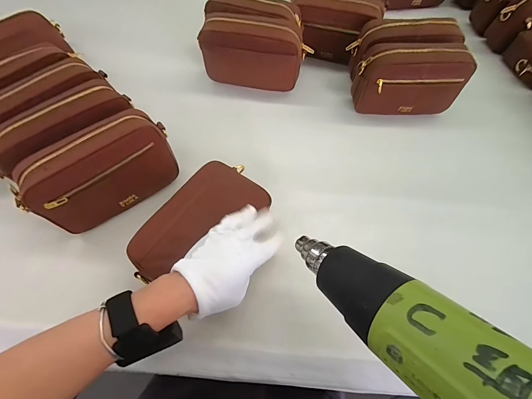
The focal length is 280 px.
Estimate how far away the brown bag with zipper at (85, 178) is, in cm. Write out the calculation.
Edges: (17, 206), (166, 132)
Physical span ≈ 24.6 cm
Span in pixels = √((166 − 17)² + (206 − 132)²) = 166 px
Depth = focal length × physical span / span in pixels = 280 × 24.6 / 166 = 41.5 cm
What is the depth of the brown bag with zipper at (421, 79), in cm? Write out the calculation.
Edges: (353, 77), (471, 77)
Physical span ≈ 22.1 cm
Span in pixels = 471 − 353 = 118 px
Depth = focal length × physical span / span in pixels = 280 × 22.1 / 118 = 52.4 cm
